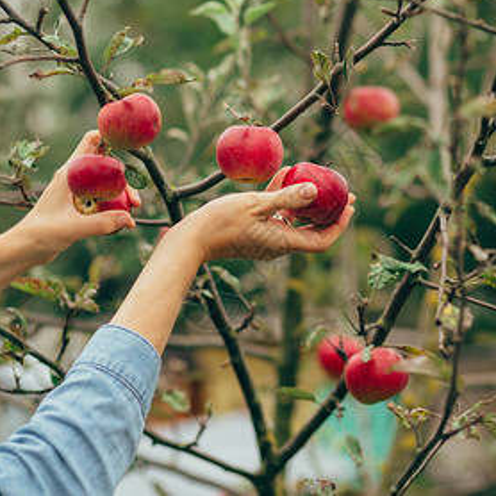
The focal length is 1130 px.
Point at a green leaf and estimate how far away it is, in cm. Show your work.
Location: (389, 272)
Opposite edges: (368, 277), (425, 266)
Apparent size = sqrt((425 - 368)^2 + (277 - 266)^2) = 58 px
Real size ≈ 5.5 cm
Distance = focal length * real size / apparent size = 1130 * 5.5 / 58 = 107.2 cm
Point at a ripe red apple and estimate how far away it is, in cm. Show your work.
Location: (248, 154)
Opposite edges: (216, 152), (282, 156)
Apparent size = sqrt((282 - 216)^2 + (156 - 152)^2) = 66 px
Real size ≈ 6.6 cm
Distance = focal length * real size / apparent size = 1130 * 6.6 / 66 = 113.0 cm
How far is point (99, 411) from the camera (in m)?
0.93
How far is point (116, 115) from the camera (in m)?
1.05
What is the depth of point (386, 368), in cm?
118.2
